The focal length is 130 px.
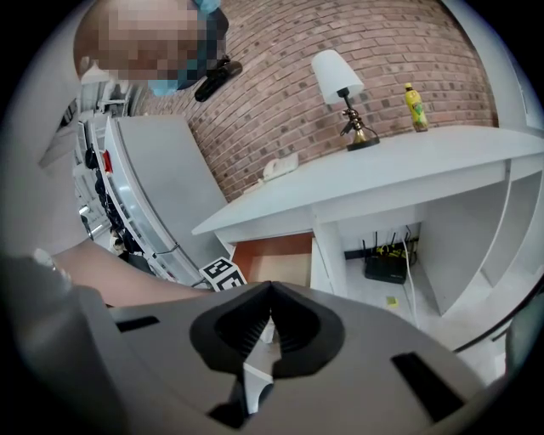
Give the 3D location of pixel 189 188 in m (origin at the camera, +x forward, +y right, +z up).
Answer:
(0.712, -0.531, 0.194)

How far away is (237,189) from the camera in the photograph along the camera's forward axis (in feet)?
3.145

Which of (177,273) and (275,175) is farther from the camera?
(177,273)

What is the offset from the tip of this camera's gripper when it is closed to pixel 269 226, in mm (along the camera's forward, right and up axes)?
(191, -1, 35)

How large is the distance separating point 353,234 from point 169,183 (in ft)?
3.726

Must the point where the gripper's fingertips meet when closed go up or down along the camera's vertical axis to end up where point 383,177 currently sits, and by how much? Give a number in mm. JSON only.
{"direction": "up", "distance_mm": 103}

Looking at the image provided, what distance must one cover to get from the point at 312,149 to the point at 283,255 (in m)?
0.577

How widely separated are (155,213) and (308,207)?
726 millimetres

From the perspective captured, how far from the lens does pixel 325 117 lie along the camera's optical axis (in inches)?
21.01

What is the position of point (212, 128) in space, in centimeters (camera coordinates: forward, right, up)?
(75.8, -43.3, 64.7)

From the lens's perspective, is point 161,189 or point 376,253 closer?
point 161,189

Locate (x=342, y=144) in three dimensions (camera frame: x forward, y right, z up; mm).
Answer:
(571, 360, 394)

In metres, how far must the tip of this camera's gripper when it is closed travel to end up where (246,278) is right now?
0.390

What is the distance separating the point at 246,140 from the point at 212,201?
47.4 cm

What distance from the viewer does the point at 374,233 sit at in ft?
2.182

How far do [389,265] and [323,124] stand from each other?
2.961 feet

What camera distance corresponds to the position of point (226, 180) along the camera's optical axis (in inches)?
37.49

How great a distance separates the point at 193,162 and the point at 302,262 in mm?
907

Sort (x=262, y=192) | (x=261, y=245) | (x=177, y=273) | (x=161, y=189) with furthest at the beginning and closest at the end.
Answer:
(x=177, y=273) > (x=161, y=189) > (x=261, y=245) > (x=262, y=192)

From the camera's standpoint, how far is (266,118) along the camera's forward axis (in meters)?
0.629

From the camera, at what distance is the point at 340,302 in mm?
68

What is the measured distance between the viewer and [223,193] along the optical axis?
1.031m

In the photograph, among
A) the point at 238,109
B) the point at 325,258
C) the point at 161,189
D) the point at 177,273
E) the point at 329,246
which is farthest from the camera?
the point at 177,273

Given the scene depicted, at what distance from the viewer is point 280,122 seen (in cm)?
61.9

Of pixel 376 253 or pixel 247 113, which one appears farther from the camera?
pixel 376 253

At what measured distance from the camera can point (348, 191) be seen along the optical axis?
0.139m

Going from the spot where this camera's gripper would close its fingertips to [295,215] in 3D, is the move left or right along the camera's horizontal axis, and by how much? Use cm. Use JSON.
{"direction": "right", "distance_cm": 5.1}
